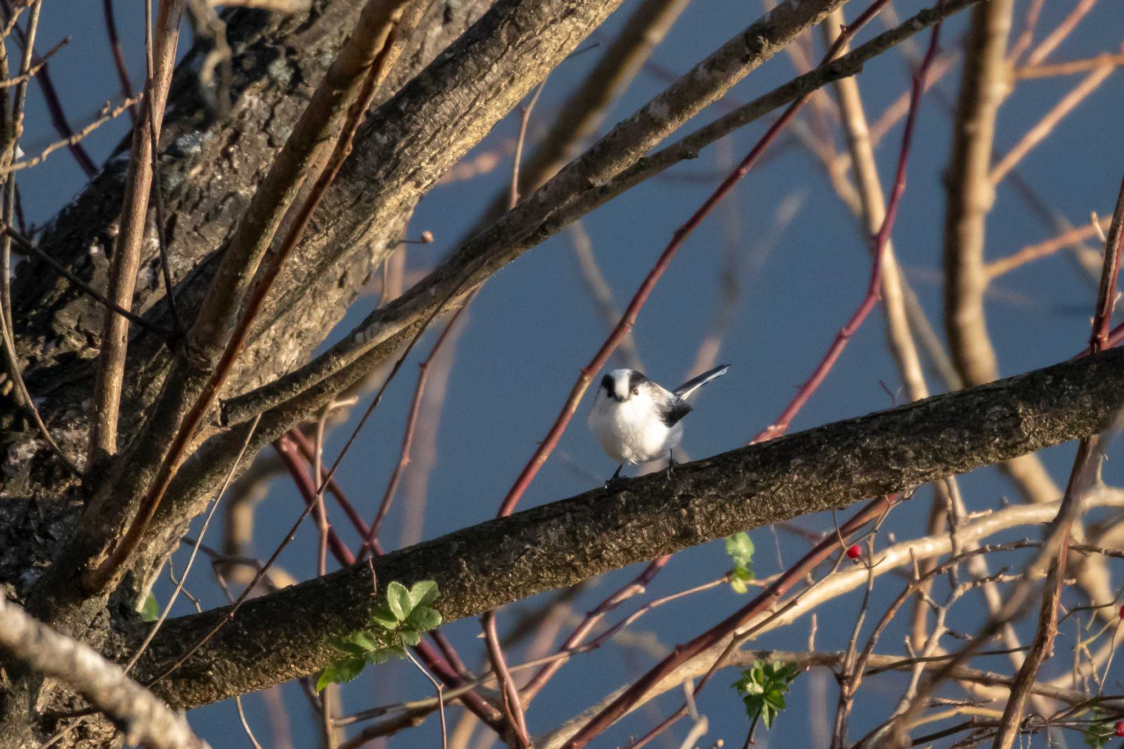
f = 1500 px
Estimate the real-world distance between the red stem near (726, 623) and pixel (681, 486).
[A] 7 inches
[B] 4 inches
[B] 4 inches
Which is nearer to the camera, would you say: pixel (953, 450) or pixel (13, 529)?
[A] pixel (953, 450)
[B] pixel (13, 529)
[A] pixel (953, 450)
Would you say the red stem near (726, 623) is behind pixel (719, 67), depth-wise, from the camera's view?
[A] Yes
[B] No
[A] Yes
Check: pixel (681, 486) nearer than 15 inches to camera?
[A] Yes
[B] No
[B] No
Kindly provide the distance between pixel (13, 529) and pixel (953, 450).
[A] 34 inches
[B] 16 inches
[B] 16 inches
